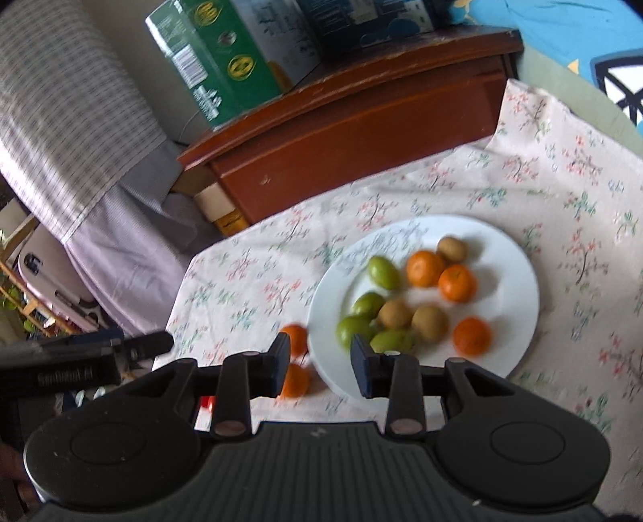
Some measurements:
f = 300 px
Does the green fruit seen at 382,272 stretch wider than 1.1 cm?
yes
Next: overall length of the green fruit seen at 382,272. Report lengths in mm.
I'd guess 37 mm.
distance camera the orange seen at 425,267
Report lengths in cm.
It's 24 cm away.
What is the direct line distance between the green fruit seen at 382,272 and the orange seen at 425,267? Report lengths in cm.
approx 4 cm
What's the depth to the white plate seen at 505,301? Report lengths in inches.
It's roughly 8 in from the lens.
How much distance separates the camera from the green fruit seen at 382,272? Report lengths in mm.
265 mm from the camera.
